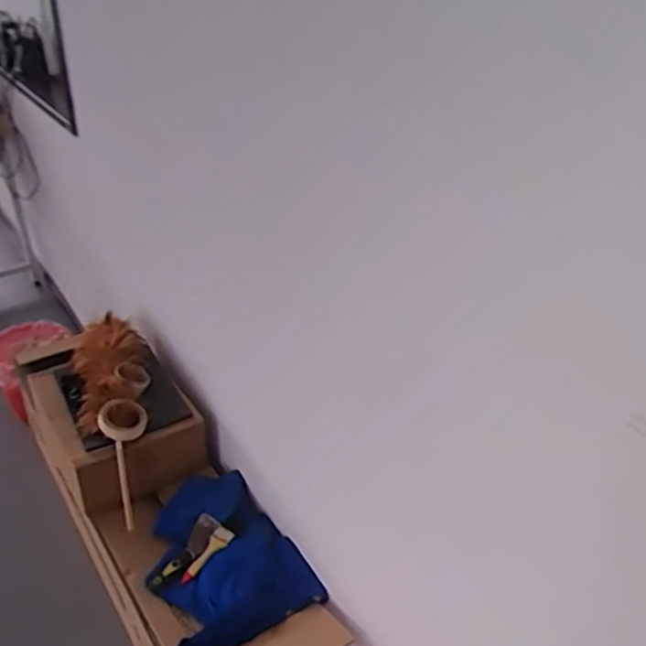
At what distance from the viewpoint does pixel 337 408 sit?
1.65 meters

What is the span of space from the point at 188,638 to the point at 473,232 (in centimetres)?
106.8

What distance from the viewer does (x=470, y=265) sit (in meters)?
1.57

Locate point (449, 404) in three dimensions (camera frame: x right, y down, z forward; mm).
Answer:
(292, 189, 1530)

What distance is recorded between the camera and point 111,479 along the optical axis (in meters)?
1.56

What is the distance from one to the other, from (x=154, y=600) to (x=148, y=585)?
3.4 cm

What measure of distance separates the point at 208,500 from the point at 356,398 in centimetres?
43.9

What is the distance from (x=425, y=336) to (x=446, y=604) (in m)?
0.62

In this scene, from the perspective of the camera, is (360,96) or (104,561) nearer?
(104,561)

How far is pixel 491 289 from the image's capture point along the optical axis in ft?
5.15

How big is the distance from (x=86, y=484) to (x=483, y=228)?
110.3 centimetres

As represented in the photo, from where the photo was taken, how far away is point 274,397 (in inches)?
66.80

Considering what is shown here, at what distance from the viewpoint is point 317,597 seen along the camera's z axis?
1376 millimetres

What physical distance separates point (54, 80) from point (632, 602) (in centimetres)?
257.8

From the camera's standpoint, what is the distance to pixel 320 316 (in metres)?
1.69

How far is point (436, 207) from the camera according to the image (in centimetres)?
159.3

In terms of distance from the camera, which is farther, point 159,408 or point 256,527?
point 159,408

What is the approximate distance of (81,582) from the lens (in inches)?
98.87

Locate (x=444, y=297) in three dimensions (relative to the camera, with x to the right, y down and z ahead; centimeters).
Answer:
(30.3, -6.3, 165.9)

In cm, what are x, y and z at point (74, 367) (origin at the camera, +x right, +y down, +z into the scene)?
(-68.1, 12.2, 181.7)

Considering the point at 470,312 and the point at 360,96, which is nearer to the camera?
the point at 470,312
